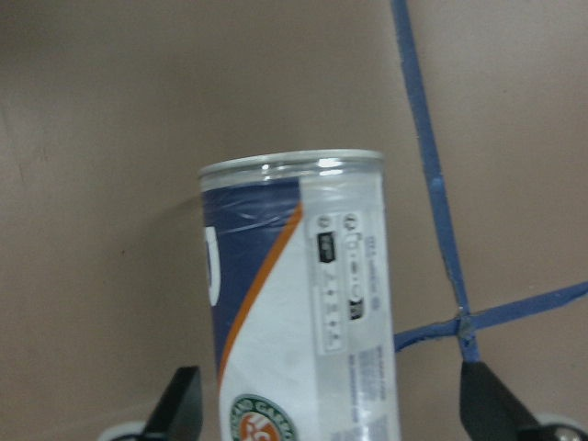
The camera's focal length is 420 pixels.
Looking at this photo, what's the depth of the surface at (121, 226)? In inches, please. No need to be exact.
8 inches
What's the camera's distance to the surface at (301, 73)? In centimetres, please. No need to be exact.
21 centimetres
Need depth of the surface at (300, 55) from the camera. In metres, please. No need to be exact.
0.21 metres
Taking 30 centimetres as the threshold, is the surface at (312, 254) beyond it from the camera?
no
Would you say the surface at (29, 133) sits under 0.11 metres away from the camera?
no
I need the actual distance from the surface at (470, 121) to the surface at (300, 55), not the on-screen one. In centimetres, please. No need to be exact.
10 centimetres
